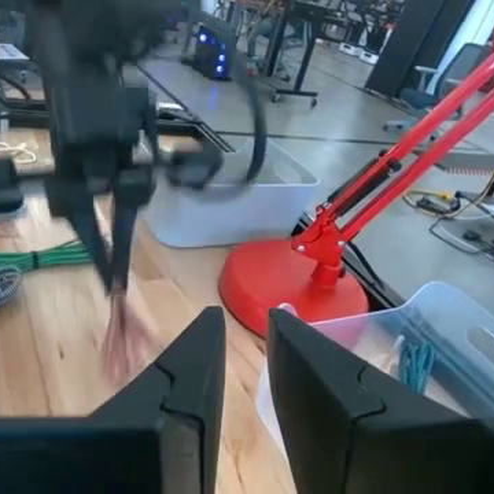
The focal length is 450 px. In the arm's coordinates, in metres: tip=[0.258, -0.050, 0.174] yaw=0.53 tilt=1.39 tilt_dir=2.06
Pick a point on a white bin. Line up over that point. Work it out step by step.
White bin: pixel (192, 220)
Spot straight below the gripper: below the picture
Gap right in the picture ~ 0.009 m
Gap up in the picture ~ 0.326 m
Picture right, in the arm's axes = (cos(yaw), sin(yaw)) = (cos(0.53), sin(0.53)) = (0.863, 0.506)
Picture up, in the arm's axes = (-sin(yaw), cos(yaw)) = (-0.506, 0.863)
Move = gap right * picture right + gap up * picture up = 0.009 * (0.863, 0.506) + 0.326 * (-0.506, 0.863) = (-0.157, 0.286) m
New position = tip + move = (0.258, -0.050) + (-0.157, 0.286) = (0.101, 0.236) m
Length of the move = sqrt((-0.157)**2 + 0.286**2) = 0.326 m
Lined up before the move (within 0.02 m)? 0.326 >= 0.02, so no
